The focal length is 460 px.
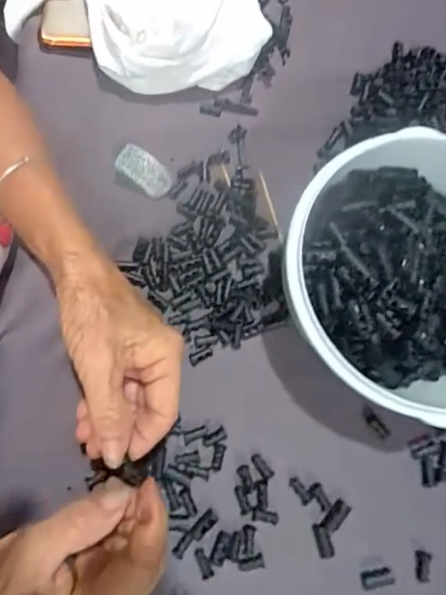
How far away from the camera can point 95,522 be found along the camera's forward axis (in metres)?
0.247

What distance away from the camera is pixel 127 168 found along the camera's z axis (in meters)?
0.323

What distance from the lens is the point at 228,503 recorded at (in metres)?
0.336

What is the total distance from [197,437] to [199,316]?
8.0cm

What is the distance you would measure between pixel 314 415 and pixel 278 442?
31 mm

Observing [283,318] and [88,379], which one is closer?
[88,379]

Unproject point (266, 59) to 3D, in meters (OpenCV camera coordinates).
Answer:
(0.035, -0.191, 0.348)

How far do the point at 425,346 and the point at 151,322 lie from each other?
16.8 centimetres

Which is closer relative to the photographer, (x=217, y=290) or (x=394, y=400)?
(x=394, y=400)

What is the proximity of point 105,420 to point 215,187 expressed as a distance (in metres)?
0.184

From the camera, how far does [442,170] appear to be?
316 millimetres

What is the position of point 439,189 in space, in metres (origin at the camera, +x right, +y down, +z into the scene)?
(0.150, -0.079, 0.335)

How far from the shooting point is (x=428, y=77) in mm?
350

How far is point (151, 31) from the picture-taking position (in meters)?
0.298

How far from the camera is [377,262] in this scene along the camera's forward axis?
29.0 centimetres

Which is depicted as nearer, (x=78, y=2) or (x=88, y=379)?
(x=88, y=379)

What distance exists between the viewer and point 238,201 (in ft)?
1.123

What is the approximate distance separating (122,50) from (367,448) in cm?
32.8

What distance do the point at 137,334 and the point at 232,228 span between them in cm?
12.1

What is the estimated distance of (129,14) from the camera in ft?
0.964

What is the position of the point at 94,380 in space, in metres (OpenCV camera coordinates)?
(-0.072, 0.043, 0.258)
